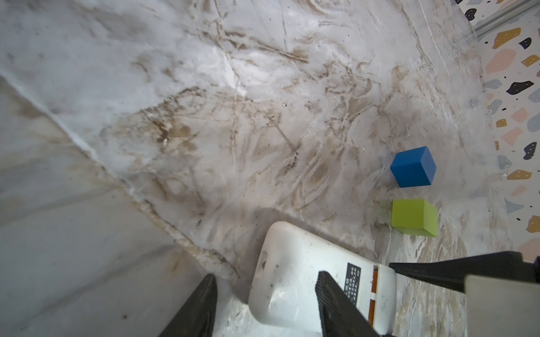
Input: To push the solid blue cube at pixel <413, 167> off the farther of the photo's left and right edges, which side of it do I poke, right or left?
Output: right
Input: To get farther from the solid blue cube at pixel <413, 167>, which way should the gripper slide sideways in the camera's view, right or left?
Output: left
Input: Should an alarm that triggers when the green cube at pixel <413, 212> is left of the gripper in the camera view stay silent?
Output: yes
